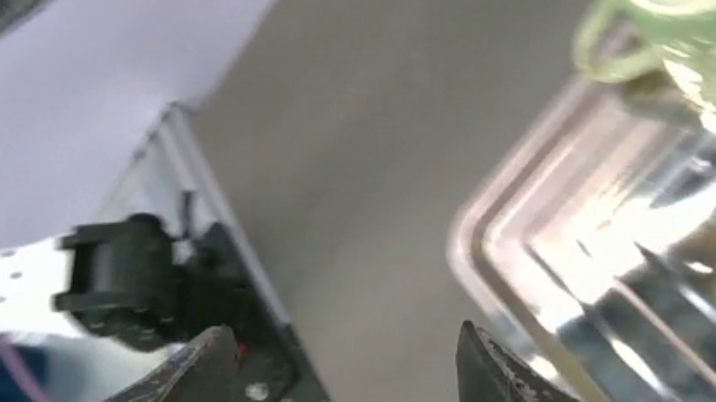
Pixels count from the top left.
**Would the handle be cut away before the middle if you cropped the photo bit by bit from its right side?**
yes

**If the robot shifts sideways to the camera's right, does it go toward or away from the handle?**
toward

